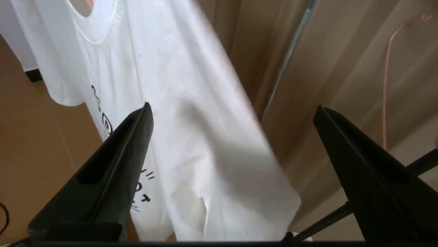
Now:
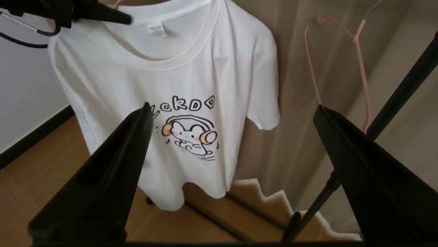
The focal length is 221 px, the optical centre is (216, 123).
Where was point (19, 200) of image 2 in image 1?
[46, 113]
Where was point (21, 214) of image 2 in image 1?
[44, 125]
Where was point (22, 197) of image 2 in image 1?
[49, 111]
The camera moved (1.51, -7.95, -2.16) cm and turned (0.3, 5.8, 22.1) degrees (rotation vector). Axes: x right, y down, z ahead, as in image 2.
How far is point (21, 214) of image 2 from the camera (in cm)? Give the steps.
In image 1: (44, 125)
Lens distortion: small
Corrected for the turn = (44, 125) rotated by (-0.3, -5.8, -22.1) degrees = (21, 201)
Parallax in y = 201 - 214 = -13 px
Pixels from centre = 201 - 123 = 78 px
Depth = (focal length × move down - pixels from centre × move ahead) / parallax = (221 × (-7.95) - 78 × (-2.16)) / (-13) = (-1756.95 - (-168.48)) / (-13) = -1588.47 / (-13) = 122.2 cm
